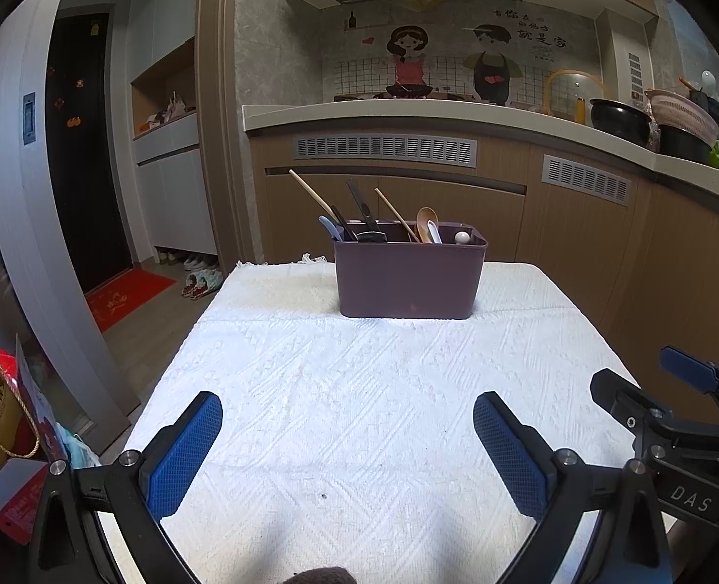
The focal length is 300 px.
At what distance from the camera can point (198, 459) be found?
7.9 cm

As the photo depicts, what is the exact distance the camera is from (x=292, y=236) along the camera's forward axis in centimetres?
111.4

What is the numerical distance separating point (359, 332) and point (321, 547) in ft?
0.822

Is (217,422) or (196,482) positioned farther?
(196,482)

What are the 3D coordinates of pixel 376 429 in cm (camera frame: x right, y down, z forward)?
(1.6, 12.1, 24.2)

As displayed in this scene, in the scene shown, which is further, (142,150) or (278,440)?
(142,150)

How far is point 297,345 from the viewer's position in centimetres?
34.5

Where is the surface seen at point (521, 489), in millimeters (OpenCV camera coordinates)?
(48, 57, 63)

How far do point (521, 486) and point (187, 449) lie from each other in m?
0.103

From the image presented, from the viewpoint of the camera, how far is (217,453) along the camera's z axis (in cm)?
21.1

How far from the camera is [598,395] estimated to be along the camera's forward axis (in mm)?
107

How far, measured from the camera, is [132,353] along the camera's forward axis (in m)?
1.043

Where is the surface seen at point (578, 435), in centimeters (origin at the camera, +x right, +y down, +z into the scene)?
(21.9, 13.7, 21.0)

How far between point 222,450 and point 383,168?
2.772ft

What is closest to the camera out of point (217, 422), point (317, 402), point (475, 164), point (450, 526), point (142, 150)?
point (217, 422)

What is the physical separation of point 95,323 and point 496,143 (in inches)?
49.27

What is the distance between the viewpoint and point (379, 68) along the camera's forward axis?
1156 mm

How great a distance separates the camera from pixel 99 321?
124.5cm

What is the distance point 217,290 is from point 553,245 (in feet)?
5.106

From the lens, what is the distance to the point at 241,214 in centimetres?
104.2

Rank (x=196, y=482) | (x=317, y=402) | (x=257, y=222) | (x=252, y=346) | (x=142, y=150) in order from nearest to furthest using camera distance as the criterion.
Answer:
(x=196, y=482)
(x=317, y=402)
(x=252, y=346)
(x=257, y=222)
(x=142, y=150)

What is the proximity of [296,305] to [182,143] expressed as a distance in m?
1.518
